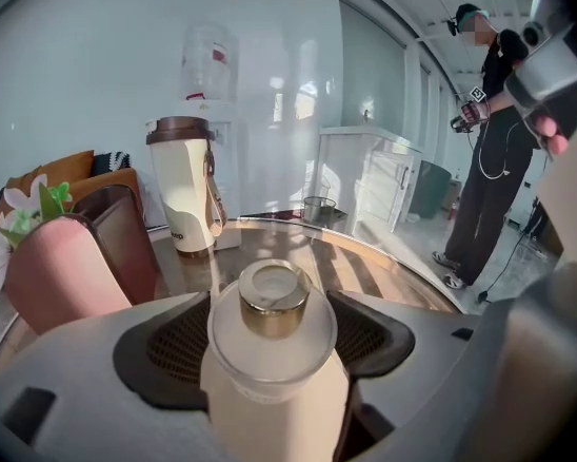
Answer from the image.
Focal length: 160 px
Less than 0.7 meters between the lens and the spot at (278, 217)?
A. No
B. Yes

A.

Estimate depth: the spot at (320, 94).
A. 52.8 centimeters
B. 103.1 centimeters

B.

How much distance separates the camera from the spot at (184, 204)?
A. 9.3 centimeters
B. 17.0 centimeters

B.

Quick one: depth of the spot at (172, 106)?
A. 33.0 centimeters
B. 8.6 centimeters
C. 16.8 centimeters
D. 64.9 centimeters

D.

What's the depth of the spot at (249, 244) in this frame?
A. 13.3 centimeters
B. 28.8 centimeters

B.

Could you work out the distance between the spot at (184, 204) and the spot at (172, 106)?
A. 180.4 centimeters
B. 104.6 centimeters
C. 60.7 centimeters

B.

